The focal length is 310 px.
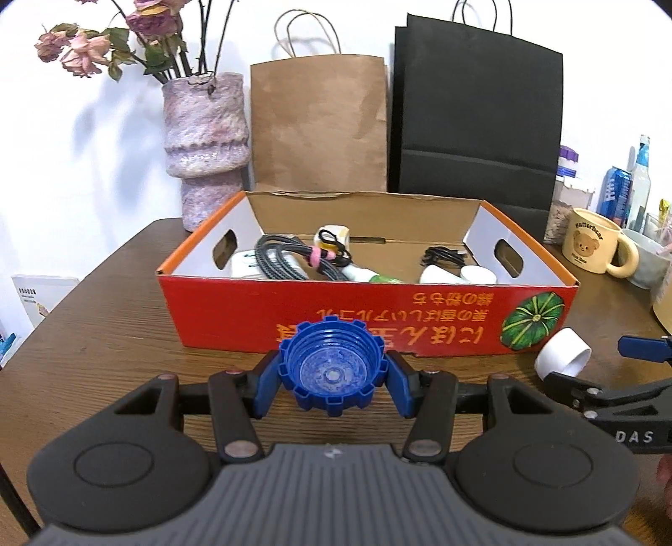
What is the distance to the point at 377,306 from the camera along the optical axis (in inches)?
8.03

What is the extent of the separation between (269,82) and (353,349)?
0.426m

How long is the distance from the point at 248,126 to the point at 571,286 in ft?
1.578

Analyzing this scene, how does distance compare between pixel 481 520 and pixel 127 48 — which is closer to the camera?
pixel 481 520

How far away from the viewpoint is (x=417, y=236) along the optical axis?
0.417 metres

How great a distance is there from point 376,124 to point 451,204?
0.156 metres

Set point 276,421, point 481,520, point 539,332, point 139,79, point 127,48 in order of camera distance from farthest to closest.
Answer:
point 139,79 > point 127,48 > point 539,332 > point 276,421 > point 481,520

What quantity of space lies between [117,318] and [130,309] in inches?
0.74

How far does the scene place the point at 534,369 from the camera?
0.704 feet

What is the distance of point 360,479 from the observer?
1.98 inches

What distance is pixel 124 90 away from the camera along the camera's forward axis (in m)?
0.419

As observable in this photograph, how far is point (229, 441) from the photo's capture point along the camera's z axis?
0.062 m

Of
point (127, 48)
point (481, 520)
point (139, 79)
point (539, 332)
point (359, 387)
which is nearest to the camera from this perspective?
point (481, 520)

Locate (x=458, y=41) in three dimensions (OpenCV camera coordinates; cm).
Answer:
(16.5, -31.8, 30.2)

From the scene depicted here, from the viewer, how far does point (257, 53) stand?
40.3cm

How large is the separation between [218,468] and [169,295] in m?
0.183

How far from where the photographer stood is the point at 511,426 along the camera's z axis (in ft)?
0.200

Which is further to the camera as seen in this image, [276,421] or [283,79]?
[283,79]

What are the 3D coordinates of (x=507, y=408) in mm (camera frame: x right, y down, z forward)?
(48, 35, 72)

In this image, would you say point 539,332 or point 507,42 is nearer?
point 539,332

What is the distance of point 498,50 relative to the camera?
0.976 ft

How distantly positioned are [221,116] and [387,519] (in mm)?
448

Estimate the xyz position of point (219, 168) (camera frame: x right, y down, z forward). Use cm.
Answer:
(-15.7, -15.4, 39.3)
